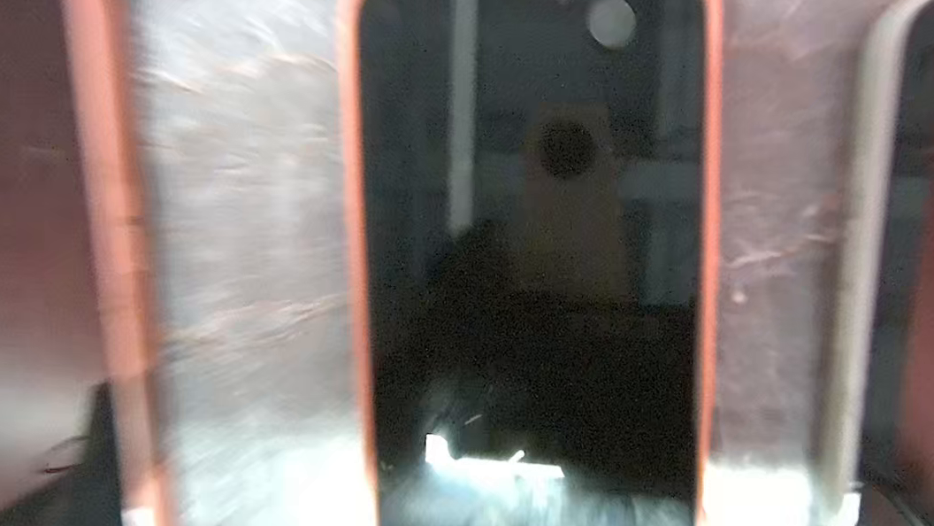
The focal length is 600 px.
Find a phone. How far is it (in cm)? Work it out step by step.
Position in the image: (528, 50)
Endpoints: (354, 302), (714, 307)
Apparent size = √((714 - 354)² + (307 - 302)²) = 360 px
Real size ≈ 7.8 cm
Distance = focal length × real size / apparent size = 600 × 7.8 / 360 = 13.0 cm
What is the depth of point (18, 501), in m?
0.14
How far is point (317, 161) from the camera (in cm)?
13.6
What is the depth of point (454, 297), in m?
0.13
